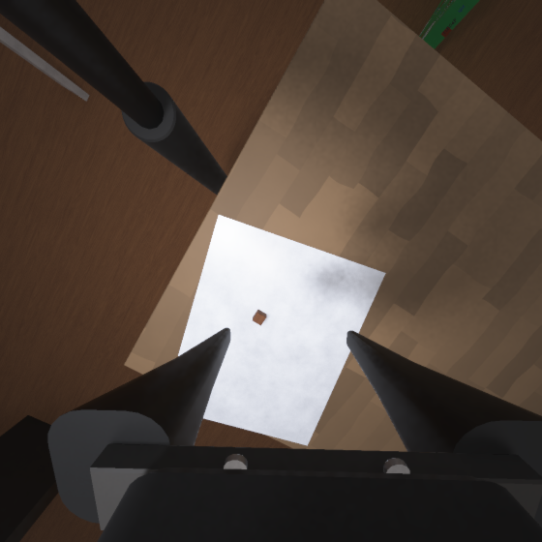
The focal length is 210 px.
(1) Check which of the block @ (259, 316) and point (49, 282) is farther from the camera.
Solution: point (49, 282)
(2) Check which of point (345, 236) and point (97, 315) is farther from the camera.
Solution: point (97, 315)
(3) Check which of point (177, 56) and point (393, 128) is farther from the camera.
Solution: point (177, 56)
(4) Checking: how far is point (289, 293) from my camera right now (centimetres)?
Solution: About 42.9 cm.
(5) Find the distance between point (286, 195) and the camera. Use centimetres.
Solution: Looks like 39.5 cm.
